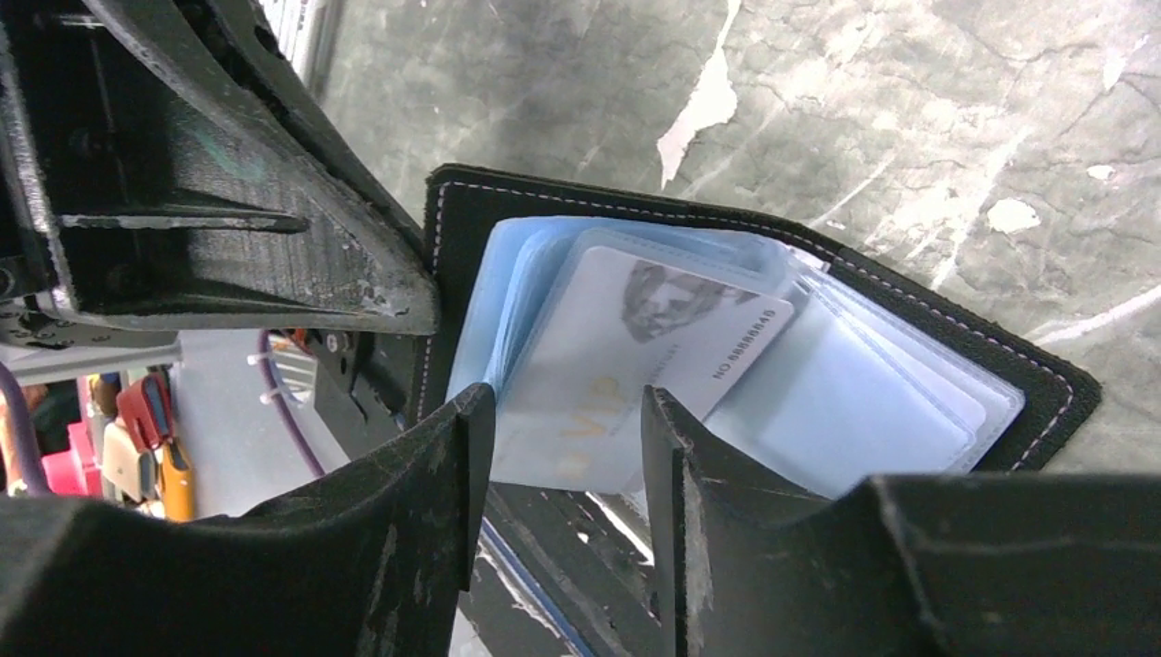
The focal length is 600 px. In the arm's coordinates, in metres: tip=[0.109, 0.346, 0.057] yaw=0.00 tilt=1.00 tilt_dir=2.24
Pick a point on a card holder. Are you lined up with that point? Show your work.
Card holder: pixel (477, 197)
Going straight down, the gripper lands at: (577, 397)
Error right in the image ≈ -0.002 m
Error up in the image ≈ 0.048 m
Image right, in the arm's axes = (cos(yaw), sin(yaw)) = (cos(0.00), sin(0.00)) = (1.000, 0.000)
Image up, in the arm's axes = (-sin(yaw), cos(yaw)) = (0.000, 1.000)
Move = error right × image right + error up × image up = -0.002 × (1.000, 0.000) + 0.048 × (0.000, 1.000) = (-0.002, 0.048) m
Goal = tip + move = (0.109, 0.346) + (-0.002, 0.048) = (0.107, 0.394) m
Distance to move = √((-0.002)² + 0.048²) = 0.048 m
Lined up (within 0.02 m)? 0.048 ≥ 0.02, so no
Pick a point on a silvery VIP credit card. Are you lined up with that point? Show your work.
Silvery VIP credit card: pixel (655, 318)
Going straight down, the gripper lands at: (577, 397)
Error right in the image ≈ 0.020 m
Error up in the image ≈ 0.022 m
Image right, in the arm's axes = (cos(yaw), sin(yaw)) = (cos(0.00), sin(0.00)) = (1.000, 0.000)
Image up, in the arm's axes = (-sin(yaw), cos(yaw)) = (0.000, 1.000)
Move = error right × image right + error up × image up = 0.020 × (1.000, 0.000) + 0.022 × (0.000, 1.000) = (0.020, 0.022) m
Goal = tip + move = (0.109, 0.346) + (0.020, 0.022) = (0.129, 0.368) m
Distance to move = √(0.020² + 0.022²) = 0.030 m
Lined up (within 0.02 m)? 0.030 ≥ 0.02, so no
